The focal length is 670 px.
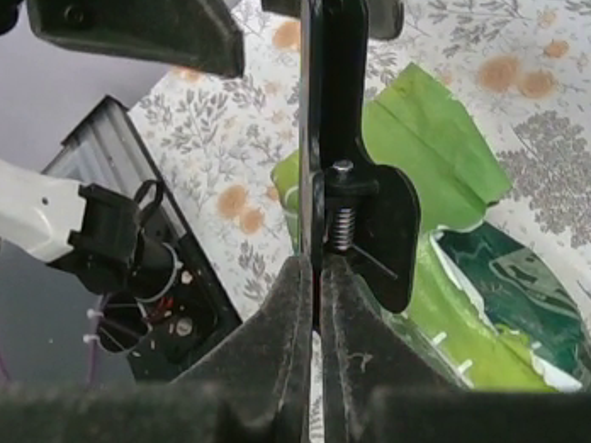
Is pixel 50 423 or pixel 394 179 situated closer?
pixel 50 423

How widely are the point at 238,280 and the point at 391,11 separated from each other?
0.497 meters

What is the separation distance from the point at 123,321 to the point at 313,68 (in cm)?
63.8

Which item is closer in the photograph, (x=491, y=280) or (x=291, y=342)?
(x=291, y=342)

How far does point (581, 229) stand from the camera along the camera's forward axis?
1.664ft

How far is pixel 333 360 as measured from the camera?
9.1 centimetres

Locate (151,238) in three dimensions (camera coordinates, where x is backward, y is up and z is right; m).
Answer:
(-0.697, -0.017, -0.147)

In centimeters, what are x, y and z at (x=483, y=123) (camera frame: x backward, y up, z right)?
(-59.3, 8.9, 17.0)

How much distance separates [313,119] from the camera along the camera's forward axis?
0.145 metres

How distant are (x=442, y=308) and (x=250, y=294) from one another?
0.341 metres

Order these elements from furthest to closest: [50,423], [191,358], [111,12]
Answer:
1. [191,358]
2. [111,12]
3. [50,423]

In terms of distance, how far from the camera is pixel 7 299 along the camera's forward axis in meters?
0.870

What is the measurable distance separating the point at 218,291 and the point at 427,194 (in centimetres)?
34.3

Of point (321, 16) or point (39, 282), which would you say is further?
point (39, 282)

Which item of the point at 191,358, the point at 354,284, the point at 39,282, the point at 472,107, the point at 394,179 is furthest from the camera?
the point at 39,282

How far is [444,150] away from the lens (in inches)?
15.63

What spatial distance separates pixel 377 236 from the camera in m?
0.150

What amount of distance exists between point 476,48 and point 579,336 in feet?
1.105

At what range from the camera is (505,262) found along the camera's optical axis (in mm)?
452

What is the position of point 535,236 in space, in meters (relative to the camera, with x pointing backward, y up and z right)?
(-0.526, -0.012, 0.192)

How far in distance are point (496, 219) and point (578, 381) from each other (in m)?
0.200

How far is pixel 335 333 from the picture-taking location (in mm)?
99

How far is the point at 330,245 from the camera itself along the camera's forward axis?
14.9 centimetres
